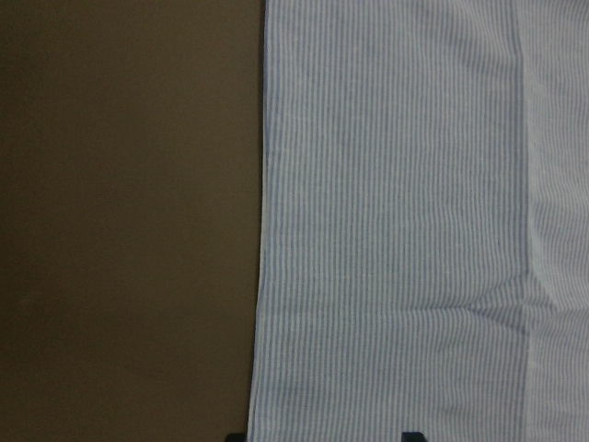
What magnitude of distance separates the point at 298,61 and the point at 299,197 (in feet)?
0.202

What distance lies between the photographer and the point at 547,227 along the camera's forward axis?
0.221m

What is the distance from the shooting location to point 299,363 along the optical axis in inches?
7.25

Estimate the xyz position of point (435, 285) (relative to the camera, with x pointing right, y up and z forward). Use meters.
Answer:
(0.067, -0.030, 0.203)

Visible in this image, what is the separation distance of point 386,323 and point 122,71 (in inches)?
6.14

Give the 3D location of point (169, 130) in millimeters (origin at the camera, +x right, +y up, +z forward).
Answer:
(-51, 38, 176)

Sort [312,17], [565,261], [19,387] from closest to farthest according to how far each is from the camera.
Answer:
[19,387] < [312,17] < [565,261]

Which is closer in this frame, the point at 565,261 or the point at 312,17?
the point at 312,17

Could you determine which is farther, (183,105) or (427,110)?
(427,110)

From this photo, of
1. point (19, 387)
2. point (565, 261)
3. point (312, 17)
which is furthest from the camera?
point (565, 261)

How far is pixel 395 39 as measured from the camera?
0.670ft

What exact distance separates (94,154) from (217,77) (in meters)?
0.059

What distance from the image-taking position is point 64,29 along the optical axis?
167 millimetres

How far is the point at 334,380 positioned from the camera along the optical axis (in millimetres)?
188

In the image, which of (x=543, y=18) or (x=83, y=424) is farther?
(x=543, y=18)

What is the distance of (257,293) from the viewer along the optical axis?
7.18 inches

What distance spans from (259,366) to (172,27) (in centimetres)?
14.6

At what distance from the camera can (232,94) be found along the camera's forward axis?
0.602ft

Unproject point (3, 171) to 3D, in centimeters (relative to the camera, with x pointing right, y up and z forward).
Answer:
(-10.9, 1.9, 16.0)

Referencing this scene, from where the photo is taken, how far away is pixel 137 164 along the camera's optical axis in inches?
6.78

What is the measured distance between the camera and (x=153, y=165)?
17.4 cm

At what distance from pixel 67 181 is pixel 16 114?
0.031 meters

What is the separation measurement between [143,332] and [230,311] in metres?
0.035
